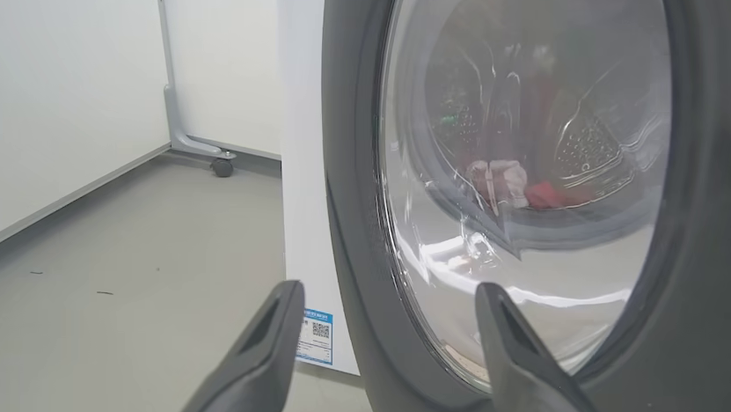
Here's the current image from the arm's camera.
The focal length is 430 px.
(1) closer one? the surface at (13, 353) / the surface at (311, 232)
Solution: the surface at (311, 232)
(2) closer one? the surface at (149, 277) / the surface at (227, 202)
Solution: the surface at (149, 277)
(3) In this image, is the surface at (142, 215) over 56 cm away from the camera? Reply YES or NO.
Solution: YES
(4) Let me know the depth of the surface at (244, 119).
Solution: approx. 117.4 cm
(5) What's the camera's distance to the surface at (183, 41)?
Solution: approx. 114.1 cm
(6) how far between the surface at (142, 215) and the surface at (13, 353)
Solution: approx. 44.6 cm
